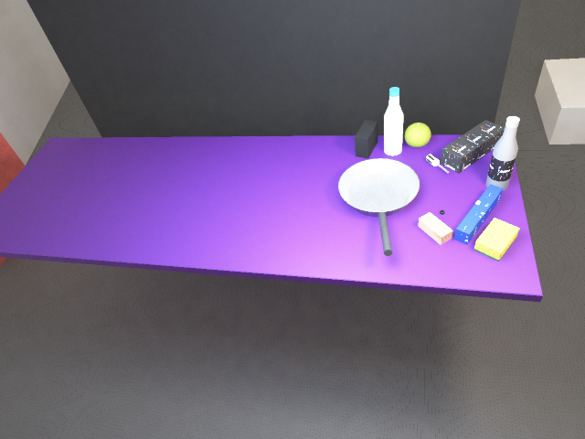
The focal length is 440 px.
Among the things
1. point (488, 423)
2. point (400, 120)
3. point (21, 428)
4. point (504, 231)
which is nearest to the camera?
point (504, 231)

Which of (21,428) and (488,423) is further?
(21,428)

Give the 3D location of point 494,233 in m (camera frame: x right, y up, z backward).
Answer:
(0.526, -0.037, -1.174)

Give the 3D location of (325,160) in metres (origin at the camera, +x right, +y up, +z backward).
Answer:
(0.115, 0.204, -1.536)

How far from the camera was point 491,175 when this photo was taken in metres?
1.301

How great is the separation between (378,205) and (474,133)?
39.8 cm

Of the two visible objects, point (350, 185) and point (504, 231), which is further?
point (350, 185)

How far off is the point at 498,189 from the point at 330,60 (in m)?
0.829

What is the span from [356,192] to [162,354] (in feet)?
4.136

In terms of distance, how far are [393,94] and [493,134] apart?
1.125 ft

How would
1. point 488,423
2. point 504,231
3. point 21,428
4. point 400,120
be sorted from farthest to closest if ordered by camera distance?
point 21,428
point 488,423
point 400,120
point 504,231

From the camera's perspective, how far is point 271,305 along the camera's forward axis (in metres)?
2.150

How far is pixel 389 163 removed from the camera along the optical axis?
1.425 metres

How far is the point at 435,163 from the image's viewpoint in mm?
1420

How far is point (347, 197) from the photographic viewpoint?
54.72 inches

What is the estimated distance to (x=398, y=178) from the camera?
1416 mm

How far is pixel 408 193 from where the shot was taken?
4.482 feet

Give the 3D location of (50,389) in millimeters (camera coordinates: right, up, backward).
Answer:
(-1116, -783, -2004)

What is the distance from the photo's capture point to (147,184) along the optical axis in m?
1.591

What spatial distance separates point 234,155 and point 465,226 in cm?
84.2

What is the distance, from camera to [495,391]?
5.716 ft

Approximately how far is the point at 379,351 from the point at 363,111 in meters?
1.024
